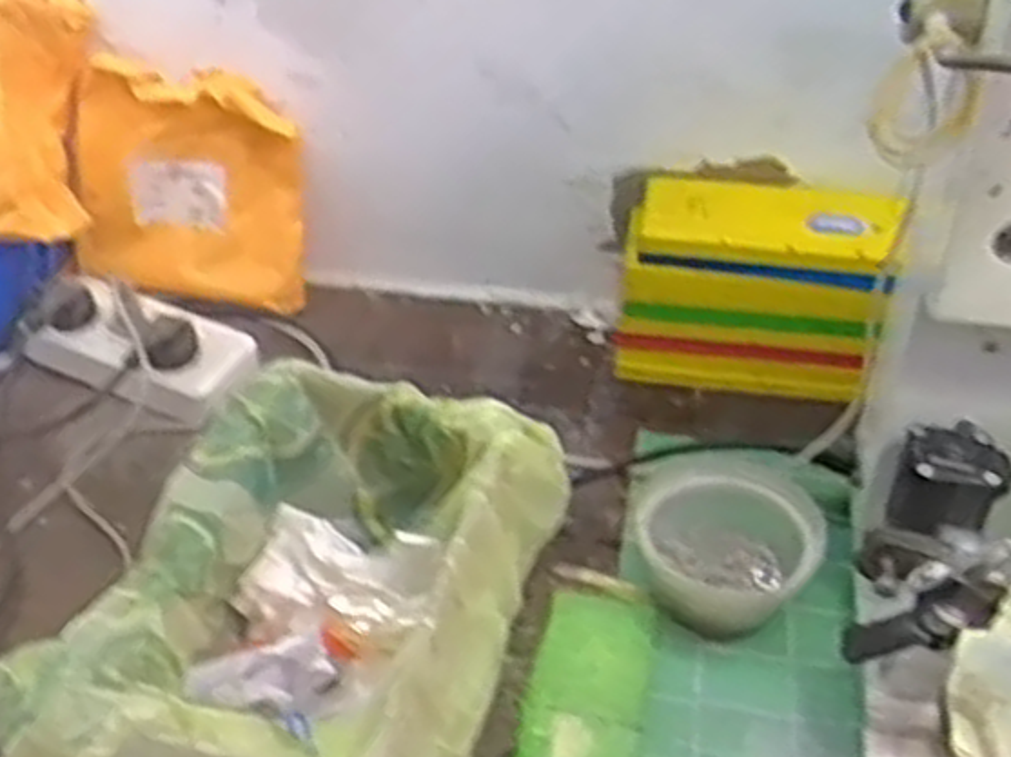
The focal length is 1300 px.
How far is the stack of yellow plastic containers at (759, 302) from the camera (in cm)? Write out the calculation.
Edges: (620, 274), (879, 300)
Physical span ≈ 16.8 cm
Span in the image = √((879 − 620)² + (300 − 274)²) = 260 px
Distance = focal length × physical span ÷ span in the image = 1300 × 16.8 ÷ 260 = 84.0 cm
